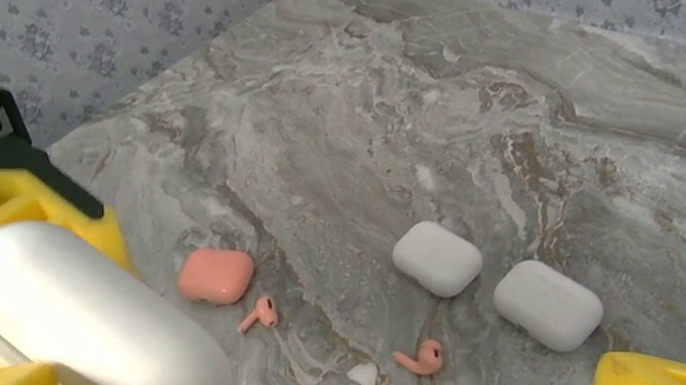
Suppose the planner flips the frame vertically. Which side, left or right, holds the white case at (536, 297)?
right

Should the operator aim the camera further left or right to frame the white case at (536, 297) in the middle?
right

